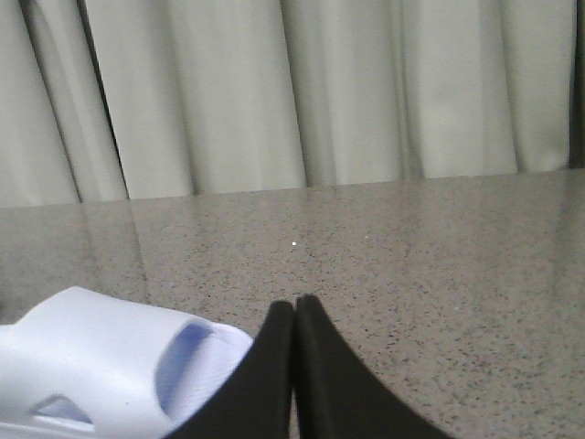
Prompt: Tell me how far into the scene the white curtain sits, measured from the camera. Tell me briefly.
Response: 62.8 cm, roughly.

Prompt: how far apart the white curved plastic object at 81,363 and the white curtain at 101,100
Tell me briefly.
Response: Approximately 50.1 cm.

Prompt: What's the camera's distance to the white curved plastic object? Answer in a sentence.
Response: The camera is 21.4 cm from the white curved plastic object.

